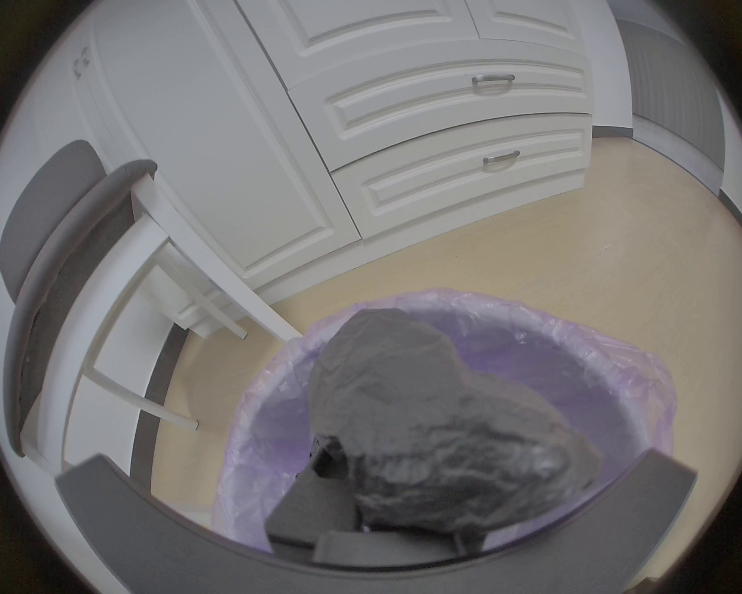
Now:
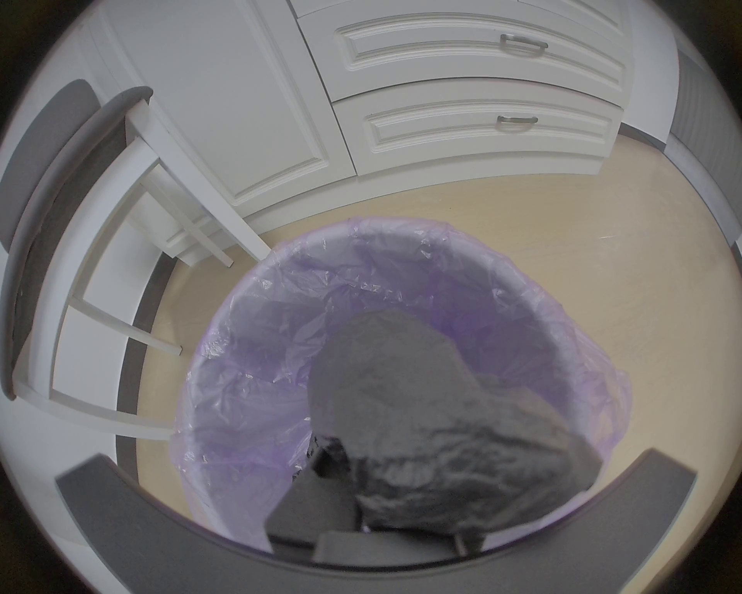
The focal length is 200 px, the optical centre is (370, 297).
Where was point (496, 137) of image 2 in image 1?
[485, 178]
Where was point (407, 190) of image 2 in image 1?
[411, 245]
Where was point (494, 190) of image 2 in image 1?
[493, 229]
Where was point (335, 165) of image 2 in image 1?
[340, 232]
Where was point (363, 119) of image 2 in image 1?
[361, 185]
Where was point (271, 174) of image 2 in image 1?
[279, 245]
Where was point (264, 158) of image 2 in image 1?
[271, 231]
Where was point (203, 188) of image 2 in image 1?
[216, 267]
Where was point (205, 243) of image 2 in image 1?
[216, 315]
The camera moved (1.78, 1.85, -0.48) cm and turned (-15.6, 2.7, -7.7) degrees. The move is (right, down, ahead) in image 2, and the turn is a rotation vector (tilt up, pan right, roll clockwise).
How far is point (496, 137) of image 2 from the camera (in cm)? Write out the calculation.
Same point in image 1: (485, 178)
Lens distortion: too large to triangulate
Depth by eye ~ 34.3 cm
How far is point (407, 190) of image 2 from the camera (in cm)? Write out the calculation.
Same point in image 1: (411, 245)
Lens distortion: too large to triangulate
Depth by eye ~ 49.8 cm
